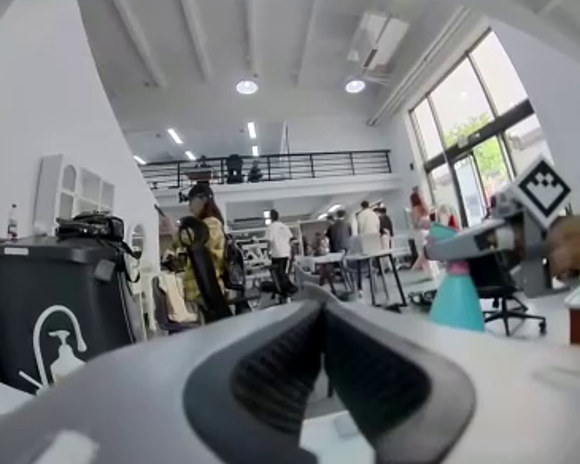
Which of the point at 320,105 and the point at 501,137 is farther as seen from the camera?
the point at 320,105

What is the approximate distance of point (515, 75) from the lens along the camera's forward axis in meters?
2.62

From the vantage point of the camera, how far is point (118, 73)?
5.30 meters

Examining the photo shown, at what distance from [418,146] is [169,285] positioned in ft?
22.51

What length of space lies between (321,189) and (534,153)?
5319 mm

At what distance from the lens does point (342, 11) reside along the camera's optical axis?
4016 mm

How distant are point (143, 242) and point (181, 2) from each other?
521.1cm

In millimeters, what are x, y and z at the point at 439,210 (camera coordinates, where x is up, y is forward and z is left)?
(405, 5078, -3564)

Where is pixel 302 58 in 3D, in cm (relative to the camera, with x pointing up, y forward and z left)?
(485.0, 555.3, -27.5)

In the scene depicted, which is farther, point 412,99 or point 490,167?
point 412,99

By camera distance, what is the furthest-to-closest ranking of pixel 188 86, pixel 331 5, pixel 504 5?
pixel 188 86 > pixel 331 5 > pixel 504 5

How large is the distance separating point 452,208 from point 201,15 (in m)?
7.79

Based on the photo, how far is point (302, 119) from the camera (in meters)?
7.00

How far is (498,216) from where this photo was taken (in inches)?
9.14

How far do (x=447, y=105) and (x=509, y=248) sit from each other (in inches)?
258.61

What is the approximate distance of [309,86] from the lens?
6.85 metres

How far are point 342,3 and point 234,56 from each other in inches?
132.96

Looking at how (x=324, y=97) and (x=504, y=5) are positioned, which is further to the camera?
(x=324, y=97)

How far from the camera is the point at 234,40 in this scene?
504.9 centimetres

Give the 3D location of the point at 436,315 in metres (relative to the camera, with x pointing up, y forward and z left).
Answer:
(-0.112, 0.268, -0.178)

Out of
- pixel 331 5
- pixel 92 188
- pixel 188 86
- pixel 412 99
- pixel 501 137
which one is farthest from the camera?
pixel 188 86

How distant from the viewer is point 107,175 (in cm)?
263.9

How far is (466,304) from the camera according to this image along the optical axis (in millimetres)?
247
